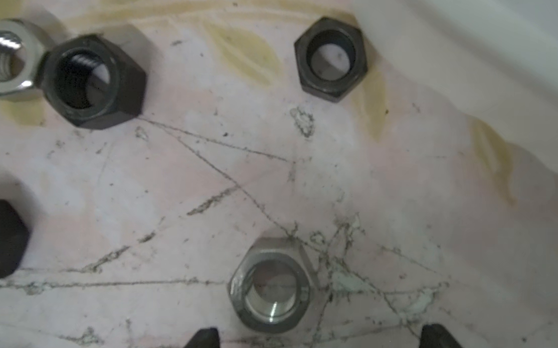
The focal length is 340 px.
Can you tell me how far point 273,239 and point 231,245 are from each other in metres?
0.01

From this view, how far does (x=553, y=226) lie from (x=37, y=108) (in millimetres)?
173

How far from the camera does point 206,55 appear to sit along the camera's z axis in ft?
0.37

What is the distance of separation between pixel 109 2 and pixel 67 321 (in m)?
0.10

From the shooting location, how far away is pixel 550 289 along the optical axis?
0.10 metres

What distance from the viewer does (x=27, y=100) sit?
12.0cm

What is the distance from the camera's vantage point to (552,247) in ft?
0.33

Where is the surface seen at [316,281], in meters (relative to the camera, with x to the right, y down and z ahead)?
(0.013, 0.032, 0.111)

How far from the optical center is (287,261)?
0.10 metres

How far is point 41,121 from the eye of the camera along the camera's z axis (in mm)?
120

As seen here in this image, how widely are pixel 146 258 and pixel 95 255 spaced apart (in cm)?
1.7

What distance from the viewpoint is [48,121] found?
0.393 feet

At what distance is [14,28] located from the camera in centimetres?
11.0

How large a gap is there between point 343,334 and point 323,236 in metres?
0.03

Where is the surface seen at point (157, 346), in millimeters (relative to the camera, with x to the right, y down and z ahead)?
(-38, 52, 117)

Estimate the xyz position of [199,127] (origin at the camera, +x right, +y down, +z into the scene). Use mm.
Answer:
(-25, -14, 114)

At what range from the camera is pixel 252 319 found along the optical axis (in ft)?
0.33

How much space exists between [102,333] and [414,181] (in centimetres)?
11.1
